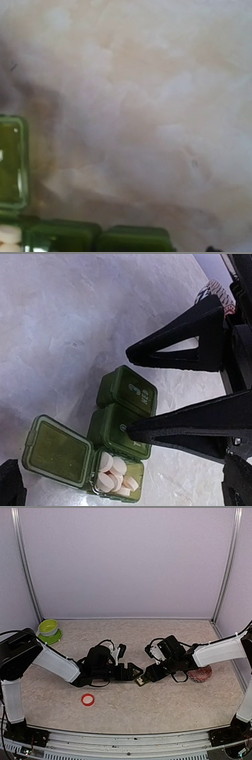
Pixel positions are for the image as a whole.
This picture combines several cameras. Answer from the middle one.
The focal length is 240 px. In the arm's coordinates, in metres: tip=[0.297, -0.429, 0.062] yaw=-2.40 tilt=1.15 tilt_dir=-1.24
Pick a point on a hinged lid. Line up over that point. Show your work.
Hinged lid: pixel (57, 451)
Spot straight below the gripper: (82, 475)
Error right in the image ~ -0.017 m
Error up in the image ~ 0.011 m
Image right, in the arm's axes = (cos(yaw), sin(yaw)) = (cos(-2.40), sin(-2.40)) = (-0.737, -0.675)
Image up, in the arm's axes = (-sin(yaw), cos(yaw)) = (0.675, -0.737)
Move = error right * image right + error up * image up = -0.017 * (-0.737, -0.675) + 0.011 * (0.675, -0.737) = (0.020, 0.003) m
New position = tip + move = (0.297, -0.429) + (0.020, 0.003) = (0.317, -0.426) m
Distance to move = sqrt(0.020**2 + 0.003**2) = 0.02022 m
Lined up to begin with (within 0.02 m)? 0.02022 >= 0.02, so no
